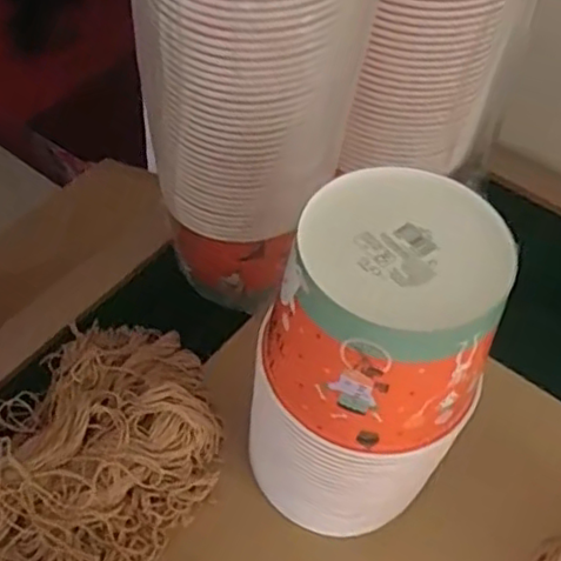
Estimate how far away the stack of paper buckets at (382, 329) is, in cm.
52.9
